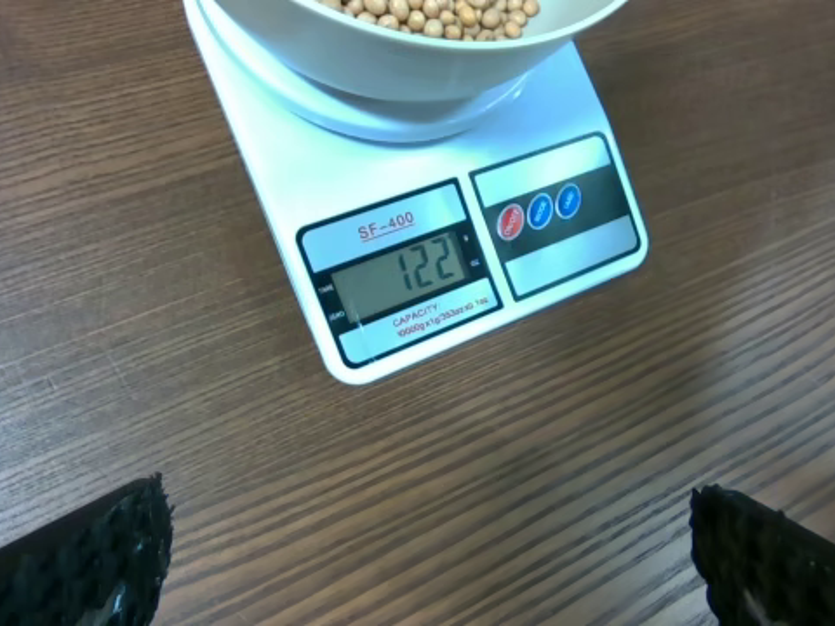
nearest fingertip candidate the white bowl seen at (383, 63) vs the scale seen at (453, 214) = the white bowl
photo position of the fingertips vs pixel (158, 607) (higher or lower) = higher
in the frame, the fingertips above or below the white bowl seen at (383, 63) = below
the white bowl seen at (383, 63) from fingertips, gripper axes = 1.6 cm to the left, then 6.6 cm up, then 9.5 cm forward
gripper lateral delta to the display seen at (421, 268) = 0.9 cm to the left
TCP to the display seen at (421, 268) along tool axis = 13.4 cm
